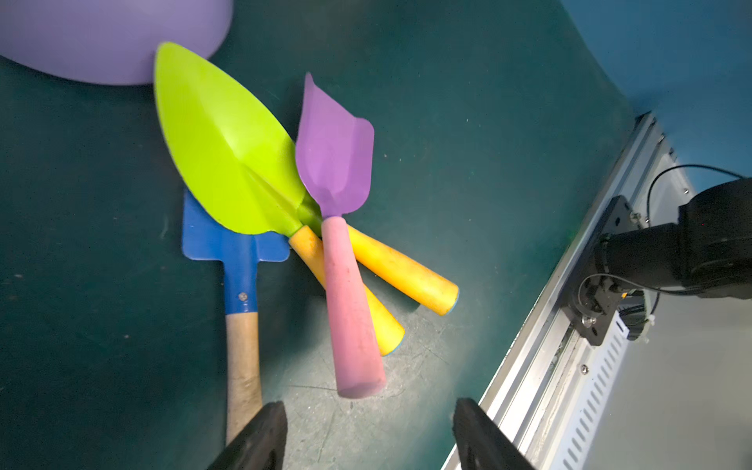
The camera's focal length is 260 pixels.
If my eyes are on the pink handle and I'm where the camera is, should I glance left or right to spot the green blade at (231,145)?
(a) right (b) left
b
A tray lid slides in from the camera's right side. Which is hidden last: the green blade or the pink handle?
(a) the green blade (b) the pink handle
a
